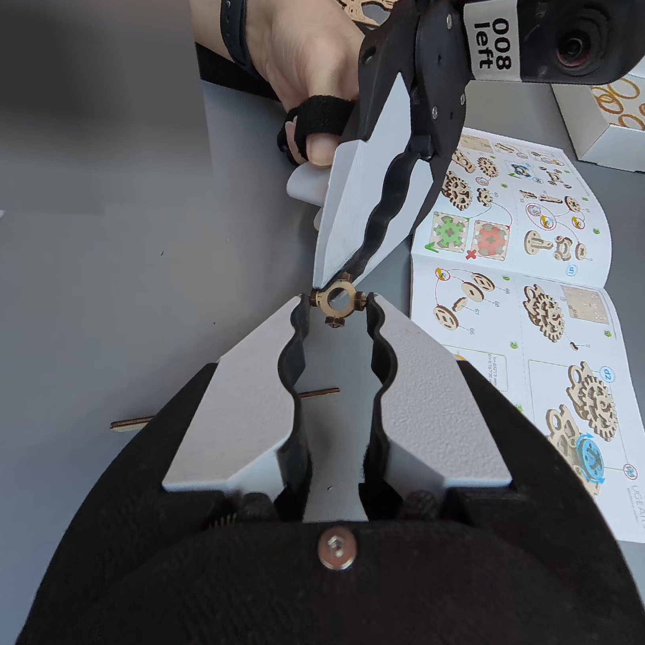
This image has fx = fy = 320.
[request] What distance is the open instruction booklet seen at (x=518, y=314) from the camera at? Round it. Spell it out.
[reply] Twenty centimetres.
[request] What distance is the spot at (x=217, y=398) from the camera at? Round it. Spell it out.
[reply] Eight centimetres.
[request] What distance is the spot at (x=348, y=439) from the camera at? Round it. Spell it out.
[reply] Sixteen centimetres.
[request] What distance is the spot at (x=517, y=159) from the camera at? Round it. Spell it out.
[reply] Twenty-six centimetres.
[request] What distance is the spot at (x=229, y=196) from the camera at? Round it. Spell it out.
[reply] Twenty-two centimetres.
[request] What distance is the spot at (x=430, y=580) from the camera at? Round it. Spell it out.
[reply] Five centimetres.
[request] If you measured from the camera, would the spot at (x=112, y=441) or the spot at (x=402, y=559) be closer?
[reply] The spot at (x=402, y=559).
